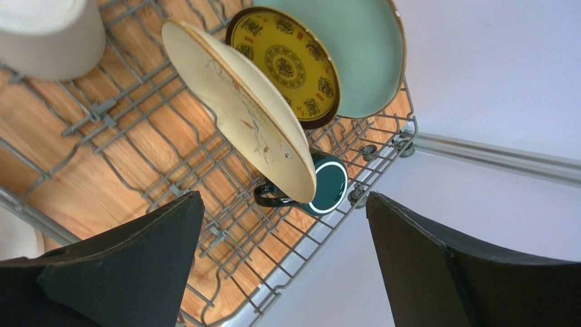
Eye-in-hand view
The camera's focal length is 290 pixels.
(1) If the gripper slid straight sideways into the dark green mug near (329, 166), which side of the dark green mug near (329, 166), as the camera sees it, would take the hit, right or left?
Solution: left
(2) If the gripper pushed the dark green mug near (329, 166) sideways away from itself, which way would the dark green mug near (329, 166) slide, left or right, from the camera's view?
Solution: right
